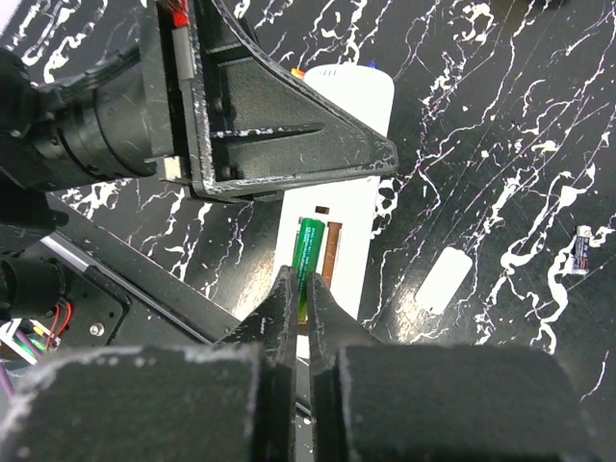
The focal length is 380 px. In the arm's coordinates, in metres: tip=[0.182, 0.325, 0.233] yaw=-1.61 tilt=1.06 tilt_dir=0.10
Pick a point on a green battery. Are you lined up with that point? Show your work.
Green battery: pixel (313, 228)
Going straight down, the gripper lands at: (307, 284)
Offset right in the picture ~ 0.004 m
Offset up in the picture ~ 0.021 m
Picture right, in the arm's axes = (cos(yaw), sin(yaw)) = (cos(-1.61), sin(-1.61)) = (-0.039, -0.999)
Picture up, in the arm's axes = (-sin(yaw), cos(yaw)) = (0.999, -0.039)
Move = offset right * picture right + offset up * picture up = 0.004 * (-0.039, -0.999) + 0.021 * (0.999, -0.039) = (0.021, -0.005) m
Goal = tip + move = (0.182, 0.325) + (0.021, -0.005) = (0.203, 0.320) m
Length of the move = sqrt(0.021**2 + (-0.005)**2) = 0.022 m
Lined up (within 0.02 m)? 0.022 >= 0.02, so no
